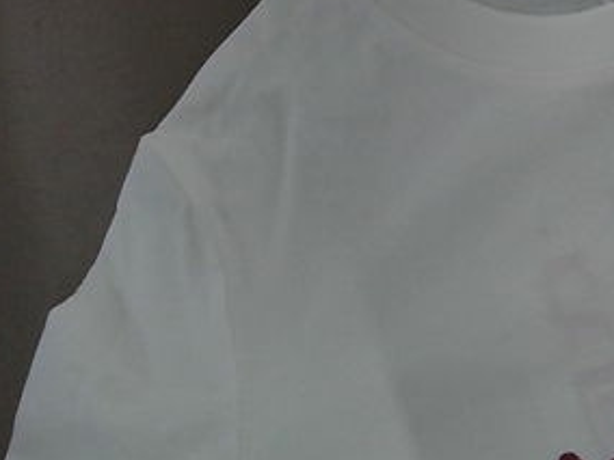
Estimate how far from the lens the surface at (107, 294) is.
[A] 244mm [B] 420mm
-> B
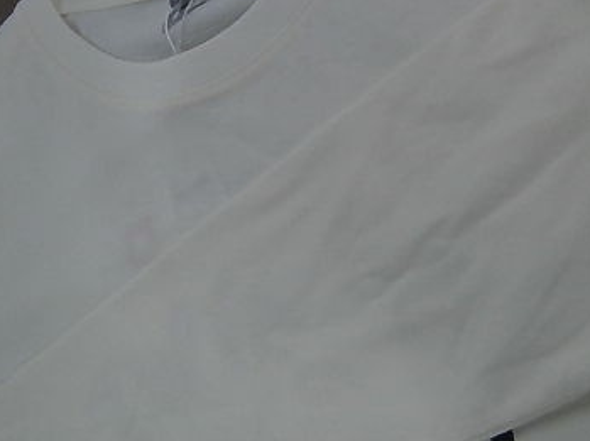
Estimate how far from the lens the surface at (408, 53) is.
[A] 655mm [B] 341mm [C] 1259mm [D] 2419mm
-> B
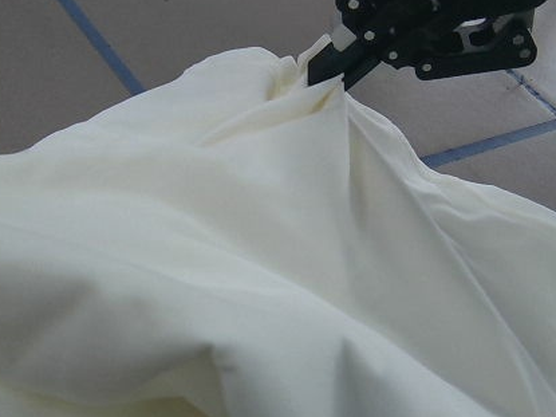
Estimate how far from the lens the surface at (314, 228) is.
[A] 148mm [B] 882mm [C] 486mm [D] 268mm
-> D
